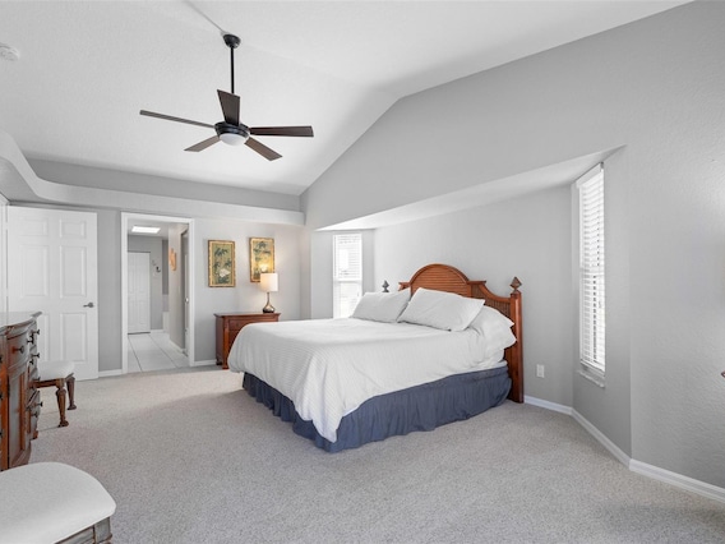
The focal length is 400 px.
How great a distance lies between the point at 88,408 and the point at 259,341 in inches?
69.1

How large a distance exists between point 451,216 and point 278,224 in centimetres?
297

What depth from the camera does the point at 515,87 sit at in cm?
319

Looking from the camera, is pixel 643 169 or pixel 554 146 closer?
pixel 643 169

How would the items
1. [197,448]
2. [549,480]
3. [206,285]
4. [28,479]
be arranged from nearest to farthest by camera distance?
[28,479] < [549,480] < [197,448] < [206,285]

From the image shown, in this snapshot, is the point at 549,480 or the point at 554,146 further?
the point at 554,146

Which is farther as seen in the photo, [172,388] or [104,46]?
[172,388]

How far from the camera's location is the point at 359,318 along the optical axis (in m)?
4.83

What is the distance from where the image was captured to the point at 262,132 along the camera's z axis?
3.09 metres

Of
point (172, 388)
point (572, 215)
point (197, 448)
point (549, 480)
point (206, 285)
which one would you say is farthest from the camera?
point (206, 285)

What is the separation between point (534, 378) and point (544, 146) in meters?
2.18

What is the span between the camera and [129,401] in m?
3.98

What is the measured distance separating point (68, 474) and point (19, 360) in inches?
56.5

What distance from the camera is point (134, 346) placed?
7.56 metres

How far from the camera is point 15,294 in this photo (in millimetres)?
4496

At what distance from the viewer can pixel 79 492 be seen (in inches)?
48.7

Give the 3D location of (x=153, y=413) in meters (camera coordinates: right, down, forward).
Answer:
(-1.90, 1.28, 3.62)

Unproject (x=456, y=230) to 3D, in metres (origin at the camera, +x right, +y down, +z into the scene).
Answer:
(1.09, -0.48, 4.60)

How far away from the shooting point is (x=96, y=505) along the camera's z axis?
48.0 inches

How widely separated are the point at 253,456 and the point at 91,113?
145 inches

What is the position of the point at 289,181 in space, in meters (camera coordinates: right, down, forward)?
(-1.12, -1.38, 6.09)

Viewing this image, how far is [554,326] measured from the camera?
368 centimetres

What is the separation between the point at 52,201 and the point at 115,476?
3663mm
